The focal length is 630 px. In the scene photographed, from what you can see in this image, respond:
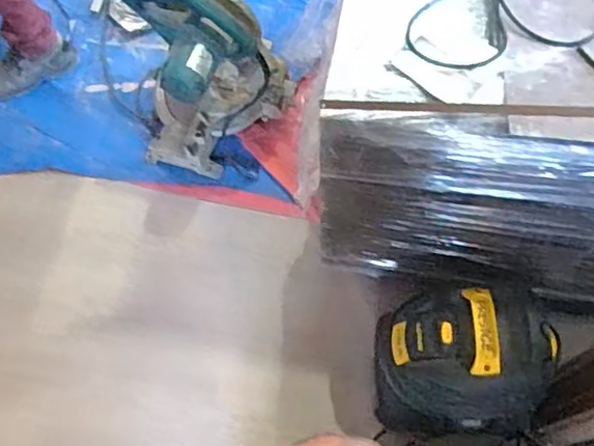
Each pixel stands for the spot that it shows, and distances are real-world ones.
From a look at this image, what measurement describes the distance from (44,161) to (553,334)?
1316 mm

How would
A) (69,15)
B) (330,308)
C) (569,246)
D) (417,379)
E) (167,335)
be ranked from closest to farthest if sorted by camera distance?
1. (569,246)
2. (417,379)
3. (330,308)
4. (167,335)
5. (69,15)

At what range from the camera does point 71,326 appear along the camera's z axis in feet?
5.33

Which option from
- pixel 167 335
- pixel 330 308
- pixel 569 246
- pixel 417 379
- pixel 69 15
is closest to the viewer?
pixel 569 246

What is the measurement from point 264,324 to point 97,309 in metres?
0.45

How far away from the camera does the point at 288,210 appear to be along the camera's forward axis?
1.61 meters

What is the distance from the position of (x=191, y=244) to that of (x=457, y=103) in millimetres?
966

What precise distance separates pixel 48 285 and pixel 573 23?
1366 millimetres

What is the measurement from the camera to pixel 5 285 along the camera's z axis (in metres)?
1.64

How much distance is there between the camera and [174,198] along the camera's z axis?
64.38 inches

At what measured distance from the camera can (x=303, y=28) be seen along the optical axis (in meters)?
1.67

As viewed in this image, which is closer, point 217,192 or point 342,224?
point 342,224

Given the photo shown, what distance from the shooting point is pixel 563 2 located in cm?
96.8

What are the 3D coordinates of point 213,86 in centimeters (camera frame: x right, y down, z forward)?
(-21.9, -35.5, 161.7)

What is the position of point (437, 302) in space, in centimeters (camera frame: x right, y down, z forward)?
(28.6, 16.0, 129.3)

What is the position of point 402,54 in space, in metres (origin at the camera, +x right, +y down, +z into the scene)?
(0.147, -0.234, 0.867)

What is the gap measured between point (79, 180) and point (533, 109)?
119.8 cm

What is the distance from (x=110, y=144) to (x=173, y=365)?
0.61 meters

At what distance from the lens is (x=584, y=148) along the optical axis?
2.659 ft

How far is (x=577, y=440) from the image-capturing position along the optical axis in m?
1.24

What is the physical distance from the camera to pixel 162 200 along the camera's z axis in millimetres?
1640

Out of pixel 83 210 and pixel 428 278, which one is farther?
pixel 83 210

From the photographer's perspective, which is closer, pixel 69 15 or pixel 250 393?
pixel 250 393
